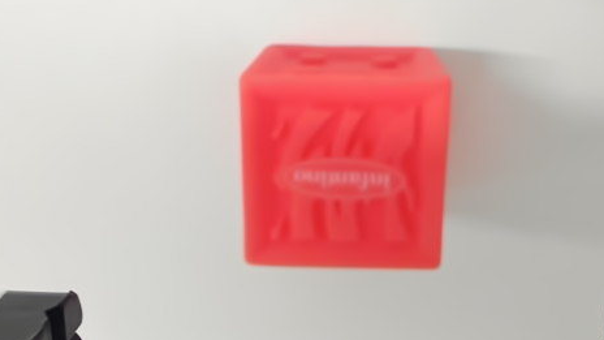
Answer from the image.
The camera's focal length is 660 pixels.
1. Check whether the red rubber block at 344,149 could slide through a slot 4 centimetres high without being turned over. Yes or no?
No
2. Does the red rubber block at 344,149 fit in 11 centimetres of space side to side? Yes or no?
Yes
